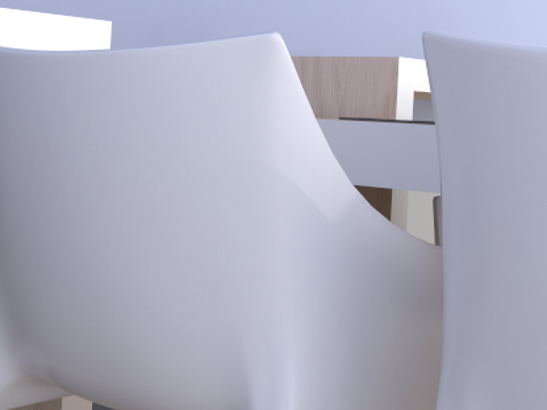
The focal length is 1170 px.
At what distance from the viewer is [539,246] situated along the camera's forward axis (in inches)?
33.0

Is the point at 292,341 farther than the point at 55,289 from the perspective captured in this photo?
No

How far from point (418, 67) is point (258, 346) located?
1.32m

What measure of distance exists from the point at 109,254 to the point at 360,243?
235 millimetres

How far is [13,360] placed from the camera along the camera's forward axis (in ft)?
4.23

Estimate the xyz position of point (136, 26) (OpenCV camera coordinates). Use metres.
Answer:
(-0.27, -0.36, 2.31)

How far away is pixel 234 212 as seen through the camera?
104 centimetres

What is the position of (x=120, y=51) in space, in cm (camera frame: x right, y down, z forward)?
(-14, -14, 104)

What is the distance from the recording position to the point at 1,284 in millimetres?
1255

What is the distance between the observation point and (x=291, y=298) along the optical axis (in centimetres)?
105

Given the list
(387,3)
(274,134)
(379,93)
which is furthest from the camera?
(387,3)

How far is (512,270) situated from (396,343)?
0.32 m

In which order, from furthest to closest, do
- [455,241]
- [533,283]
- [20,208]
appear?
[20,208] → [455,241] → [533,283]

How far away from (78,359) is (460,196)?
18.2 inches

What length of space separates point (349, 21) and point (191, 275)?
76.0 inches

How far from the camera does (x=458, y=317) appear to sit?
93cm

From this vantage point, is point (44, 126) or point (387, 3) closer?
point (44, 126)

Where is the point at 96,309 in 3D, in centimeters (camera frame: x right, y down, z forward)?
(-17, 10, 113)

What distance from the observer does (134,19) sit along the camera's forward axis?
7.55 ft

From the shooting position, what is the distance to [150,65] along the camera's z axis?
1.03 meters

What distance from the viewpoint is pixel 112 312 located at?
1.11 m

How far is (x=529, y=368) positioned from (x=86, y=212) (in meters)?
0.43

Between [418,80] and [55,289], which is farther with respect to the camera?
[418,80]
